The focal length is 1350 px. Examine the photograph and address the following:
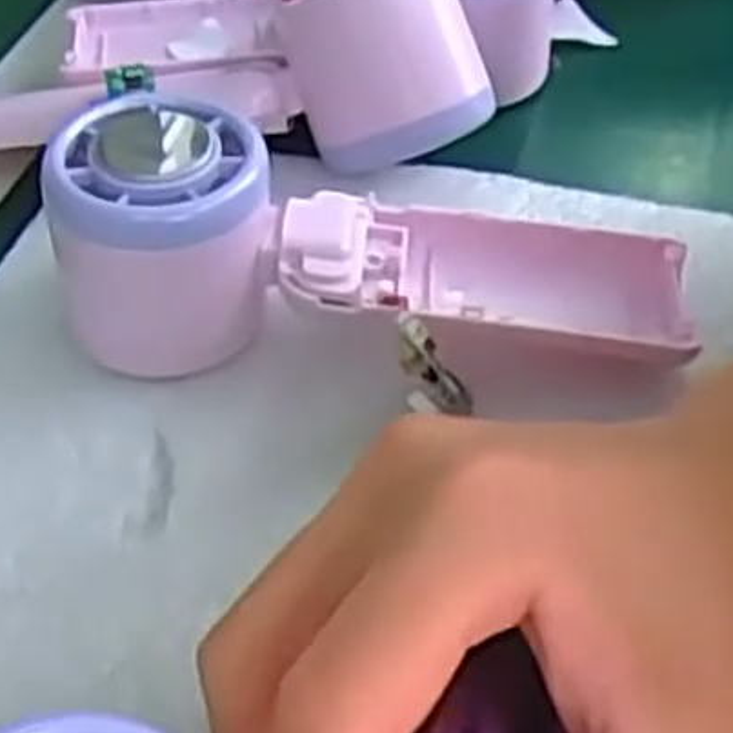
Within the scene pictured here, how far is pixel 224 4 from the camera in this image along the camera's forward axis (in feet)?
1.503

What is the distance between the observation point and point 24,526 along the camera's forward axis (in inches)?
12.55

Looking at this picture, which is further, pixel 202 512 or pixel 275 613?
pixel 202 512

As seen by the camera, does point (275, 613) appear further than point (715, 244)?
No

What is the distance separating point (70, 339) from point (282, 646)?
163mm

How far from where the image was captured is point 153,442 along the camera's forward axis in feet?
1.107

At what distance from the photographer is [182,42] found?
1.507 ft

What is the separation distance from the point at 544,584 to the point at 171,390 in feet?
0.529

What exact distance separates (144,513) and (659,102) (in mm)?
260

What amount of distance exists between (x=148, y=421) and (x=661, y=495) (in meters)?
0.155

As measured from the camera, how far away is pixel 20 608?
30.2 centimetres

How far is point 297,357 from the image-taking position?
35.5cm

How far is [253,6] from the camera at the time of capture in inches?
18.14

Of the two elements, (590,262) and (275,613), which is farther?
(590,262)

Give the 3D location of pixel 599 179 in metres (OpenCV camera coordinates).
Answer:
(0.086, -0.069, 0.498)

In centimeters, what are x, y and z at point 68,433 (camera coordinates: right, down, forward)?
(-7.5, 1.7, 34.1)

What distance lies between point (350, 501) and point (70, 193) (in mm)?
132

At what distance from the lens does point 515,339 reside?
1.113 feet

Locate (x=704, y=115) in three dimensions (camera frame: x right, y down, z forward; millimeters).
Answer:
(122, -91, 488)

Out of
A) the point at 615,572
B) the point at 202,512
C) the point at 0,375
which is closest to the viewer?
the point at 615,572

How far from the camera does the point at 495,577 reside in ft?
0.680

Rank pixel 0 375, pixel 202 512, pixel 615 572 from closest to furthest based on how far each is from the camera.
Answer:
pixel 615 572
pixel 202 512
pixel 0 375
